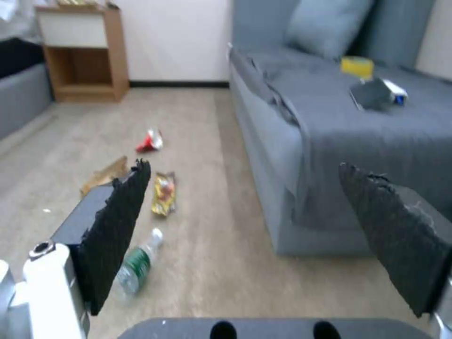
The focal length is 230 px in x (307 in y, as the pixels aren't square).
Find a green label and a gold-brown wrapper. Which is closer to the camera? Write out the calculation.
Green label: pixel (137, 266), depth ~ 54.7 cm
Gold-brown wrapper: pixel (163, 192), depth ~ 85.0 cm
Comparison: 54.7 < 85.0
Closer to the camera: green label
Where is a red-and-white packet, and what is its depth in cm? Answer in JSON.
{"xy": [150, 140], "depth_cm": 107.9}
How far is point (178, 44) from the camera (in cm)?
179.7
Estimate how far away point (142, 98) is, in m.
1.681
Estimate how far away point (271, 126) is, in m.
0.602
